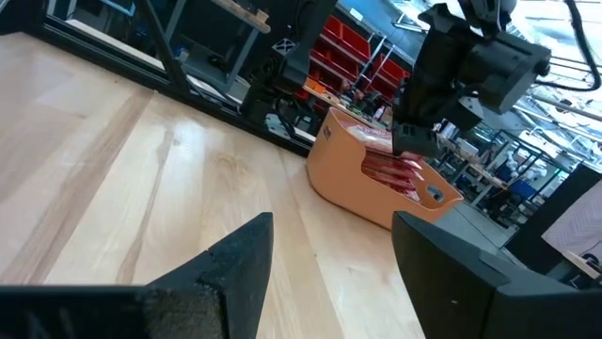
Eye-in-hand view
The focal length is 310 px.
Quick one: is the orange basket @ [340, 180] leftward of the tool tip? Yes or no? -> No
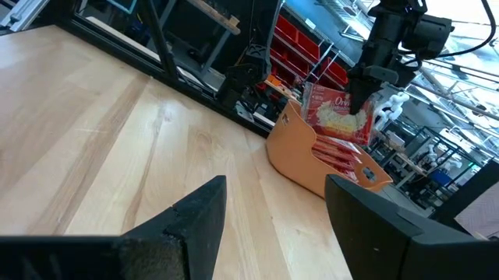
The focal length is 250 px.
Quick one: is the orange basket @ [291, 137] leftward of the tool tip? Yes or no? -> No
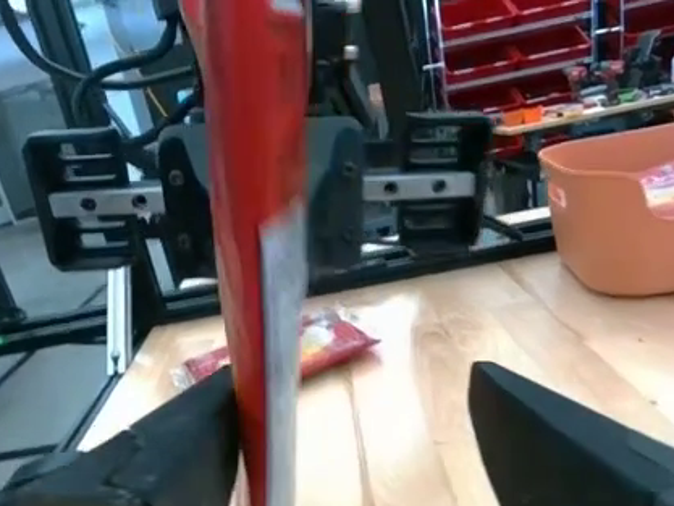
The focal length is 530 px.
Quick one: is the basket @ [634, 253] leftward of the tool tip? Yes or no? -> No
